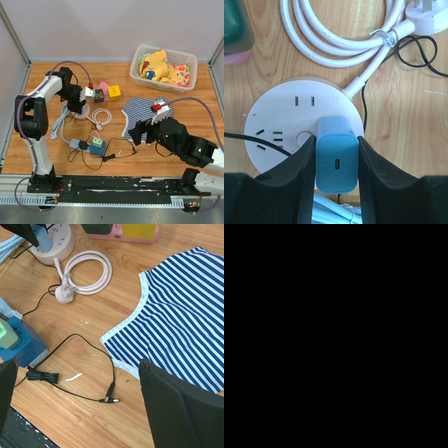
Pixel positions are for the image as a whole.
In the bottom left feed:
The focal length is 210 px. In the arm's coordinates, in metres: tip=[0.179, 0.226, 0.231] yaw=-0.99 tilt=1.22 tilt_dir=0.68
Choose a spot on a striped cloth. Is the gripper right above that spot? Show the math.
Striped cloth: pixel (218, 314)
Going straight down, the gripper lands at: (115, 390)
Gap right in the picture ~ 0.171 m
Gap up in the picture ~ 0.109 m
Picture right, in the arm's axes = (cos(yaw), sin(yaw)) = (cos(-0.99), sin(-0.99)) = (0.549, -0.836)
Picture up, in the arm's axes = (-sin(yaw), cos(yaw)) = (0.836, 0.549)
Move = gap right * picture right + gap up * picture up = 0.171 * (0.549, -0.836) + 0.109 * (0.836, 0.549) = (0.185, -0.083) m
Target = tip + move = (0.179, 0.226) + (0.185, -0.083) = (0.364, 0.143) m
Length of the move = sqrt(0.185**2 + (-0.083)**2) = 0.203 m
Lined up (within 0.02 m)? 0.203 >= 0.02, so no
